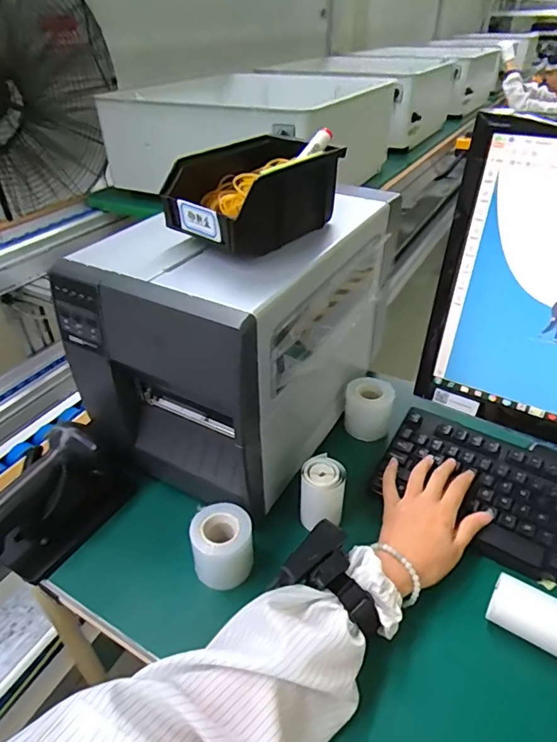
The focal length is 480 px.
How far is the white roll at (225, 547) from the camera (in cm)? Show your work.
Endpoints: (221, 502), (221, 591)
Real size ≈ 9.3 cm
Size in pixels = 591 - 502 = 89 px
Distance = focal length · real size / size in pixels = 480 · 9.3 / 89 = 50.2 cm
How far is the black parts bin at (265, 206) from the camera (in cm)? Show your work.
Endpoints: (159, 195), (335, 195)
Real size ≈ 18.5 cm
Size in pixels = 335 - 159 = 176 px
Distance = focal length · real size / size in pixels = 480 · 18.5 / 176 = 50.5 cm
